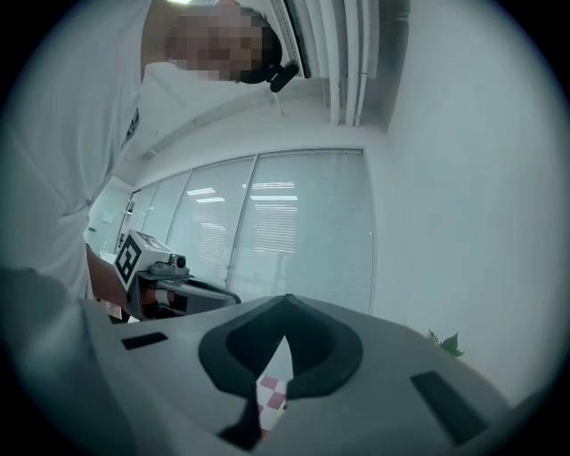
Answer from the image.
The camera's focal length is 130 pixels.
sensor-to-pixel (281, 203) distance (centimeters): 93.9
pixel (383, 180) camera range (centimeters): 76.3
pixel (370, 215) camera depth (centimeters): 77.6
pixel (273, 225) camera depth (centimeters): 91.4
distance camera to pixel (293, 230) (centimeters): 87.4
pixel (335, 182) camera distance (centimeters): 88.2
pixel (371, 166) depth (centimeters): 80.8
